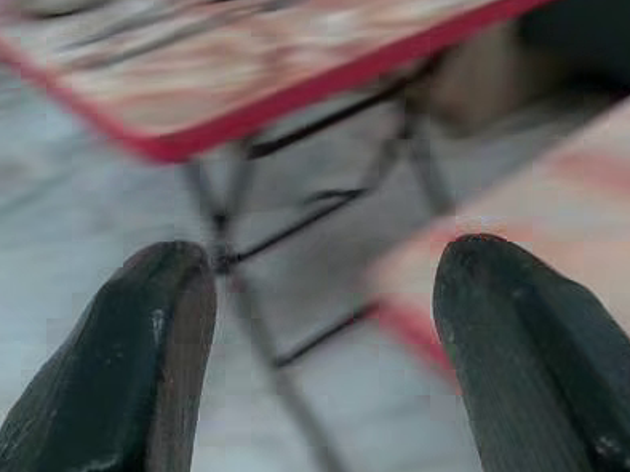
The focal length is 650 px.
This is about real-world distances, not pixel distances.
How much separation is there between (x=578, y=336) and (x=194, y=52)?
1.320 feet

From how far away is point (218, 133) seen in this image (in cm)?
37.4

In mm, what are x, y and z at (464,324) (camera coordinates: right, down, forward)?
(22, 13, 96)

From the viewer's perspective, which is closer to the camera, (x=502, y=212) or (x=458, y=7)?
(x=502, y=212)

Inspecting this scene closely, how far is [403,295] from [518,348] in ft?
0.496

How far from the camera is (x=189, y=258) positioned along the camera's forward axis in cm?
9.0

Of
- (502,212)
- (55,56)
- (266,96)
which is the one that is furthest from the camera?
(55,56)

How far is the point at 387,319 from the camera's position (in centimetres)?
22.2

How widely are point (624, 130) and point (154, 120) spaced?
23.9 cm

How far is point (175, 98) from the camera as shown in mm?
375

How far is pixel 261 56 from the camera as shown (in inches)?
16.46

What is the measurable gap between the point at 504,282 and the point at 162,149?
0.300m

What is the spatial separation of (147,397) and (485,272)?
0.161ft

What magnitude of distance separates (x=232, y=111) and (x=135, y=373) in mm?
324

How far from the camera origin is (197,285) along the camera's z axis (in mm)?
87

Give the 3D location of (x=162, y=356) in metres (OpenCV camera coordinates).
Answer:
(-0.016, 0.012, 0.066)

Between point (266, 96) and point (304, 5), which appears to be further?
point (304, 5)

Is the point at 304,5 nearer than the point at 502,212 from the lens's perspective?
No

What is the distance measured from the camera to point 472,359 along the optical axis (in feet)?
0.305

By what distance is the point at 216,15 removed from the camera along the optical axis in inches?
19.43

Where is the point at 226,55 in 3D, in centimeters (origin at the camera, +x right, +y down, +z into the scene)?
(-5.9, -11.9, 42.4)

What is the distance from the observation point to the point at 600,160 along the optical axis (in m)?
0.288

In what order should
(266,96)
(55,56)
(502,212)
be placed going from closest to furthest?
(502,212) → (266,96) → (55,56)
